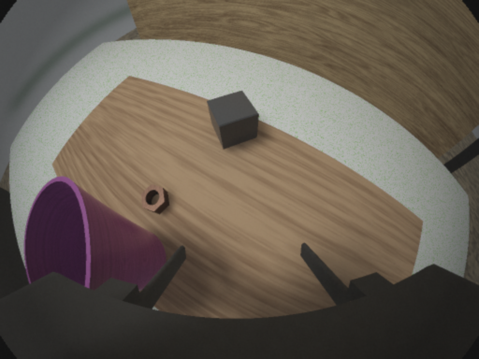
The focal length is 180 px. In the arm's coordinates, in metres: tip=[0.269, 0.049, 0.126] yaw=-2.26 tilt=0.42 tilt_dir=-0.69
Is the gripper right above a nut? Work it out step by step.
Nut: pixel (151, 194)
Where the gripper would land: (243, 252)
Error right in the image ~ -0.095 m
Error up in the image ~ 0.055 m
Image right, in the arm's axes = (cos(yaw), sin(yaw)) = (cos(-2.26), sin(-2.26)) = (-0.636, -0.772)
Image up, in the arm's axes = (-sin(yaw), cos(yaw)) = (0.772, -0.636)
Move = error right * image right + error up * image up = -0.095 * (-0.636, -0.772) + 0.055 * (0.772, -0.636) = (0.103, 0.038) m
Goal = tip + move = (0.269, 0.049) + (0.103, 0.038) = (0.372, 0.087) m
Distance to move = sqrt(0.103**2 + 0.038**2) = 0.110 m
Lined up (within 0.02 m)? 0.110 >= 0.02, so no
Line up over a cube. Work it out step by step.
Cube: pixel (233, 119)
Where the gripper would land: (243, 252)
Error right in the image ~ -0.006 m
Error up in the image ~ 0.117 m
Image right, in the arm's axes = (cos(yaw), sin(yaw)) = (cos(-2.26), sin(-2.26)) = (-0.636, -0.772)
Image up, in the arm's axes = (-sin(yaw), cos(yaw)) = (0.772, -0.636)
Move = error right * image right + error up * image up = -0.006 * (-0.636, -0.772) + 0.117 * (0.772, -0.636) = (0.094, -0.070) m
Goal = tip + move = (0.269, 0.049) + (0.094, -0.070) = (0.363, -0.021) m
Distance to move = sqrt(0.094**2 + (-0.070)**2) = 0.117 m
Lined up already (within 0.02 m)? 0.117 >= 0.02, so no
